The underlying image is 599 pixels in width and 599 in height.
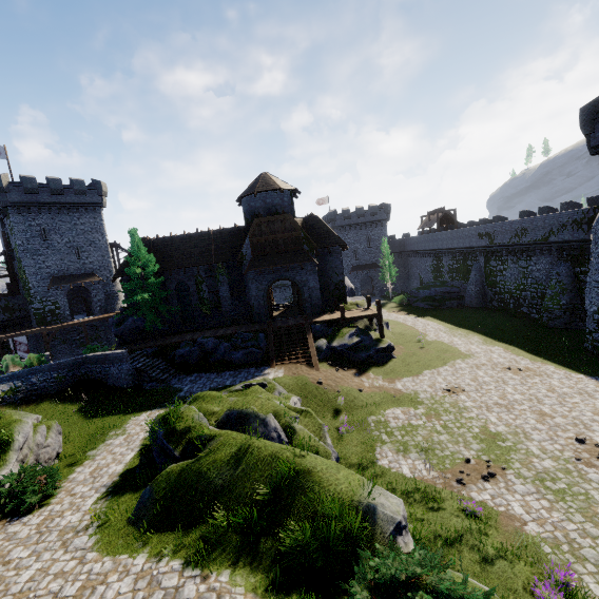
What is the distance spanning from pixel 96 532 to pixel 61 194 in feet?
141

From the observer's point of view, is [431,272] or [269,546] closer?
[269,546]

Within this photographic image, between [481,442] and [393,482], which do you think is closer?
[393,482]

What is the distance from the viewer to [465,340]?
3095cm

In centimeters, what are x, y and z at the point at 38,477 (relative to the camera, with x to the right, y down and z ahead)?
(-917, 623, 1139)

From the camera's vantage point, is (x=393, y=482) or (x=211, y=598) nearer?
(x=211, y=598)

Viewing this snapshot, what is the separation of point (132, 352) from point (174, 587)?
21910 mm

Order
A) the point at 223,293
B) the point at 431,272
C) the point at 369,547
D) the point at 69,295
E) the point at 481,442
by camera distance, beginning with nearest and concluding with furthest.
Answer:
the point at 369,547, the point at 481,442, the point at 223,293, the point at 69,295, the point at 431,272

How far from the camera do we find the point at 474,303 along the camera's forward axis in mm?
44608

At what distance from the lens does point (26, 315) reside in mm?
39075

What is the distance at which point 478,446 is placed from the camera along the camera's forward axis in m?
15.3

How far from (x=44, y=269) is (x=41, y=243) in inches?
122

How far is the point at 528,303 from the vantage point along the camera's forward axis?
3696 cm

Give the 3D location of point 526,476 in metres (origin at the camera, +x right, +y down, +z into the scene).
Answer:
(8.62, 6.73, 13.13)

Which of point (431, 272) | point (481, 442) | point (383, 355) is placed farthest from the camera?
point (431, 272)

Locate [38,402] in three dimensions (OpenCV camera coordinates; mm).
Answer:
(-16862, 6634, 21008)

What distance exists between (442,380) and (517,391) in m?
4.17

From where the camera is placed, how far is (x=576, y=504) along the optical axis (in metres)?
11.6

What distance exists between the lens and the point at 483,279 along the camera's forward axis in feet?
145

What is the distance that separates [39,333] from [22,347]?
9.72 feet

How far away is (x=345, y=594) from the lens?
7.02 m

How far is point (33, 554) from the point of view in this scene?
8.44m

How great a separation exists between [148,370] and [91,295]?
2561cm
